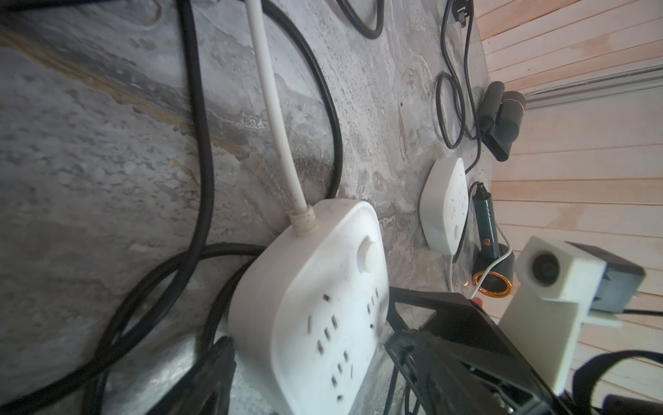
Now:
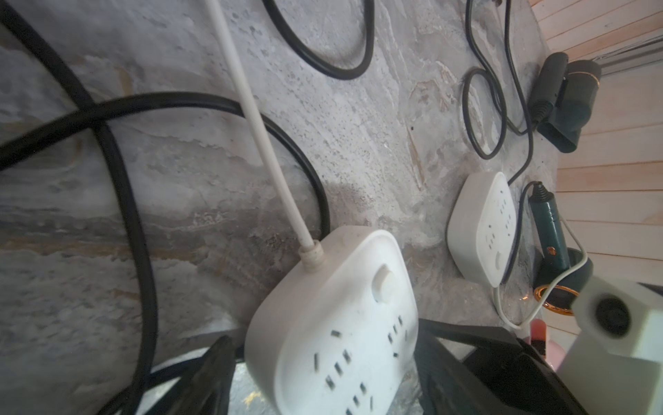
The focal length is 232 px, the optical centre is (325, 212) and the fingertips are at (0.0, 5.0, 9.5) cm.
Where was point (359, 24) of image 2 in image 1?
[372, 2]
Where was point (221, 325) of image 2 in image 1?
[254, 225]
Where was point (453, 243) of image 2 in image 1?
[423, 213]
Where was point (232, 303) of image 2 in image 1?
[264, 208]
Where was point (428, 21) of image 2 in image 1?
[417, 20]
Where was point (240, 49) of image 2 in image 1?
out of view
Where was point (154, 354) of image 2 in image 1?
[205, 241]
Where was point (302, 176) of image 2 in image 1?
[324, 113]
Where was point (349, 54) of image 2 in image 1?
[364, 22]
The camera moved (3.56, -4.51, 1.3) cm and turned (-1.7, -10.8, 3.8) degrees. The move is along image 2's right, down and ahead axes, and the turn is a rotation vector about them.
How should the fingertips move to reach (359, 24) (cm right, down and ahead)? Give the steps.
Same point in image 1: (372, 2)
Lens distortion: small
Corrected for the turn = (372, 2) rotated by (1.7, 10.8, -3.8) degrees = (406, -27)
Disparity in y = -27 - 24 = -51 px
Pixels from centre = -27 - 212 = -239 px
Depth = (focal length · move down - pixels from centre · move ahead) / disparity = (232 · (-4.51) - (-239) · 1.3) / (-51) = (-1046.32 - (-310.7)) / (-51) = -735.62 / (-51) = 14.4 cm
Right of the camera ≈ 2.2 cm
Down from the camera ≈ -10.9 cm
Offset = (right, down, depth) - fingertips = (2.2, -10.9, 14.4) - (0.0, 5.0, 9.5) = (2.2, -15.9, 4.9) cm
Would the fingertips close on that exact spot? no
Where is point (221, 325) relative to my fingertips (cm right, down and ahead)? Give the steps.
Same point in image 1: (254, 225)
Lens distortion: small
Corrected for the turn = (254, 225) rotated by (1.7, 10.8, -3.8) degrees = (301, 221)
Disparity in y = 221 - 325 = -104 px
Pixels from centre = 221 - 212 = 9 px
Depth = (focal length · move down - pixels from centre · move ahead) / disparity = (232 · (-4.51) - 9 · 1.3) / (-104) = (-1046.32 - 11.7) / (-104) = -1058.02 / (-104) = 10.2 cm
Right of the camera ≈ -4.5 cm
Down from the camera ≈ 4.6 cm
Offset = (right, down, depth) - fingertips = (-4.5, 4.6, 10.2) - (0.0, 5.0, 9.5) = (-4.5, -0.4, 0.7) cm
Would the fingertips close on that exact spot? maybe
